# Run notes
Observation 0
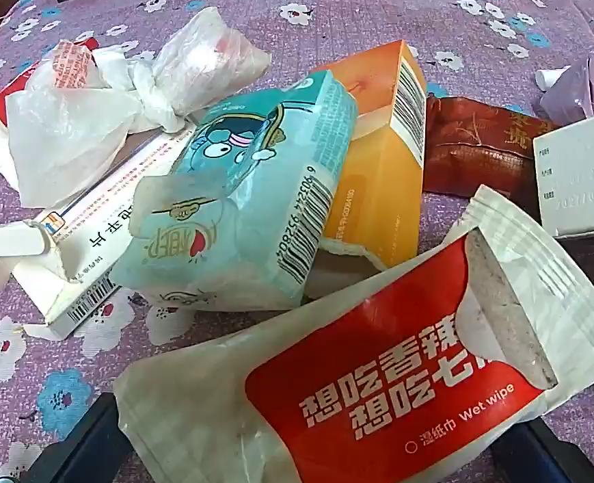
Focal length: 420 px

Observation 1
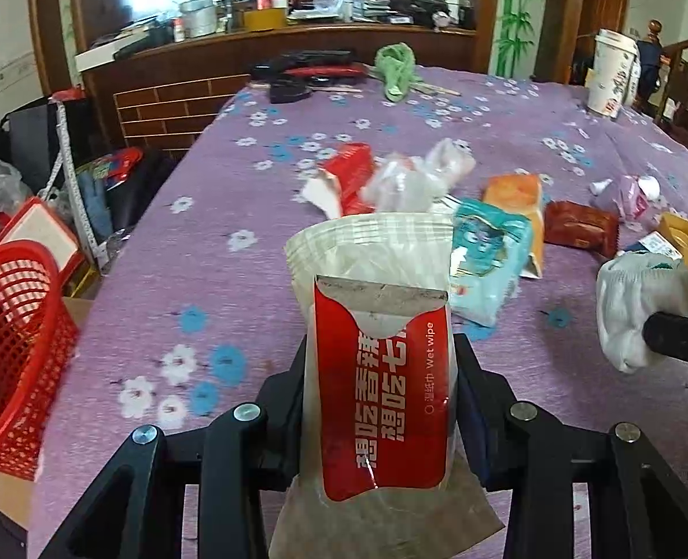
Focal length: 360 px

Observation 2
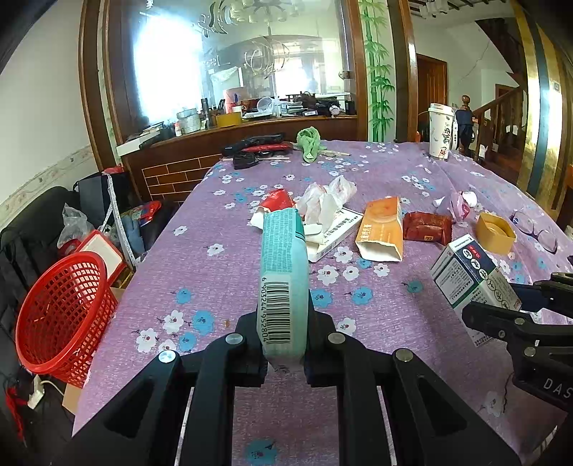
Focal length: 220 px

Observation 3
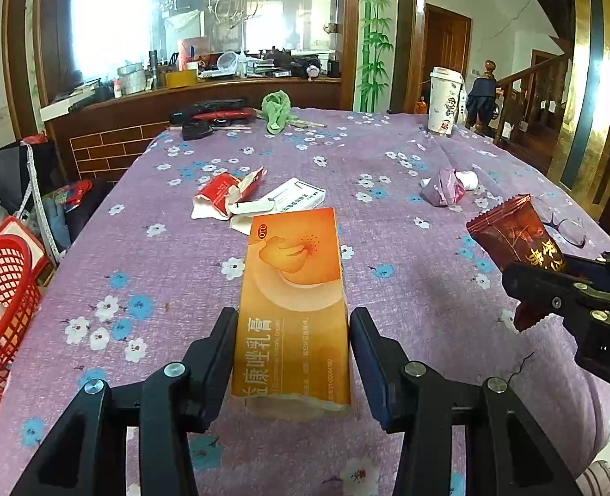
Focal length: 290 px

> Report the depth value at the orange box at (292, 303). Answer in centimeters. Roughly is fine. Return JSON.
{"value_cm": 12}
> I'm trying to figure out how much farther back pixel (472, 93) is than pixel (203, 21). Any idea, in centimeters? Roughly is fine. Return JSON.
{"value_cm": 153}
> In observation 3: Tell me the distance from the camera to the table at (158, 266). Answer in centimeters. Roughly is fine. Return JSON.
{"value_cm": 24}
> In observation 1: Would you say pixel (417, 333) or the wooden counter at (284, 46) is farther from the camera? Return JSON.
{"value": "wooden counter at (284, 46)"}
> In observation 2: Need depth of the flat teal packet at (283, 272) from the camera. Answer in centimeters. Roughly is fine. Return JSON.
{"value_cm": 9}
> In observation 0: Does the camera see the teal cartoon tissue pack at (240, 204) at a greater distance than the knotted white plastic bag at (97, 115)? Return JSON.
{"value": false}
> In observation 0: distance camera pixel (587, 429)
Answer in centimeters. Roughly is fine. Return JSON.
{"value_cm": 10}
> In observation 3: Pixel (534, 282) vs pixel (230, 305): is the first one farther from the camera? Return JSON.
{"value": false}
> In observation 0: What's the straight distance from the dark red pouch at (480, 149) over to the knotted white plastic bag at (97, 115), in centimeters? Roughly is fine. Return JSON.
{"value_cm": 13}
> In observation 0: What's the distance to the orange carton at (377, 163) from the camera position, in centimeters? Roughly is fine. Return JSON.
{"value_cm": 12}
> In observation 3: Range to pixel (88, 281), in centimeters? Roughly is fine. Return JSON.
{"value_cm": 21}
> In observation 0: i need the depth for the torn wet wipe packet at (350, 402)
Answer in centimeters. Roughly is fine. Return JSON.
{"value_cm": 8}
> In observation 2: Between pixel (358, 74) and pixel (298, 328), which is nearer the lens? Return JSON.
{"value": "pixel (298, 328)"}
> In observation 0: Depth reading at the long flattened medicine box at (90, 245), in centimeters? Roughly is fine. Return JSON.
{"value_cm": 13}
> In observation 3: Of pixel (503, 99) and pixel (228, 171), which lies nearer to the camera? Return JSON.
{"value": "pixel (228, 171)"}
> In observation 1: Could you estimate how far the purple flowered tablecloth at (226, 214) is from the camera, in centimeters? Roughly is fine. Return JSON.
{"value_cm": 30}
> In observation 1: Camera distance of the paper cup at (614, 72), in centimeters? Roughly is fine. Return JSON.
{"value_cm": 44}
